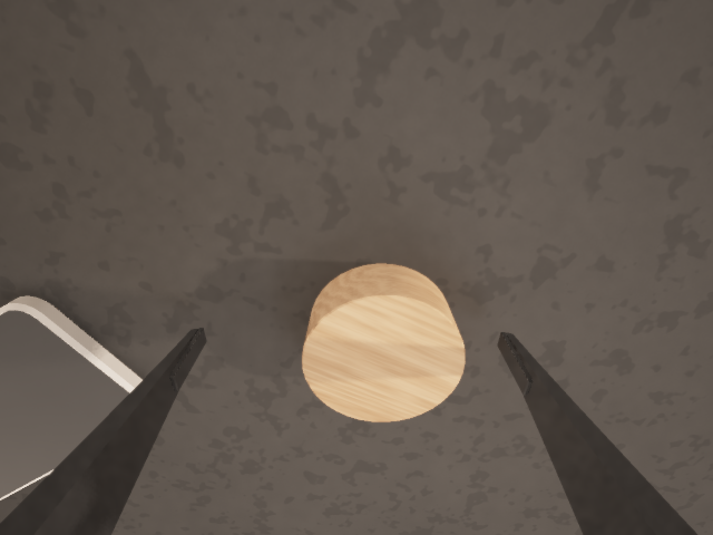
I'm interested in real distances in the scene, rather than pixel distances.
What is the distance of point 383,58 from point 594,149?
69 mm

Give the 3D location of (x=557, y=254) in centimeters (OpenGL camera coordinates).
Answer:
(7.1, 0.4, -12.1)

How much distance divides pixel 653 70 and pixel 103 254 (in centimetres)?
18.2

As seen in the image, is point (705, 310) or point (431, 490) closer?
point (705, 310)

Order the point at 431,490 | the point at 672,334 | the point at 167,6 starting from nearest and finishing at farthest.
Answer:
the point at 167,6 → the point at 672,334 → the point at 431,490

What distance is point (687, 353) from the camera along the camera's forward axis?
0.460 feet

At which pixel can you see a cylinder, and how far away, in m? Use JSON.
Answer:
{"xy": [382, 344], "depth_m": 0.112}

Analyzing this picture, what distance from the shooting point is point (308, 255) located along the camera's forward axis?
123 millimetres

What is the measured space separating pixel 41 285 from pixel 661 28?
21.4cm

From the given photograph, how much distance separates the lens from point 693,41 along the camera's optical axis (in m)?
0.093

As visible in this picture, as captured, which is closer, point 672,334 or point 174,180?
point 174,180

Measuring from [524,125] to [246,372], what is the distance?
0.137m

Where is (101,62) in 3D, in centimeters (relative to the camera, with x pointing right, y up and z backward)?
(-7.1, 5.7, -9.7)

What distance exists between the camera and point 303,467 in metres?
0.175

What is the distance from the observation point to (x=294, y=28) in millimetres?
93

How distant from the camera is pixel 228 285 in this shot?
129 millimetres

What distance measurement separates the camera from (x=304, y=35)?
94 millimetres

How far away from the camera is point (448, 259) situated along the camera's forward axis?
0.403 ft
